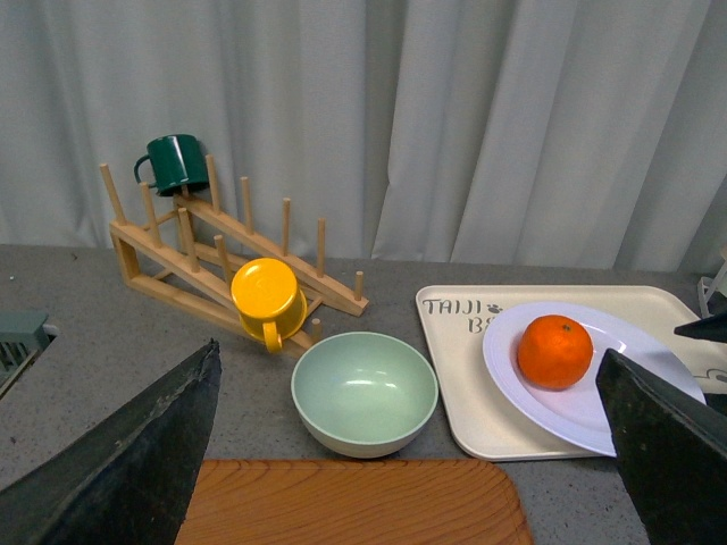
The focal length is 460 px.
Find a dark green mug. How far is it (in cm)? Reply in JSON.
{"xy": [176, 162], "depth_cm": 60.7}
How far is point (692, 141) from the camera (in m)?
0.631
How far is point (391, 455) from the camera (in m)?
0.417
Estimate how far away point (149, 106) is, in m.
0.605
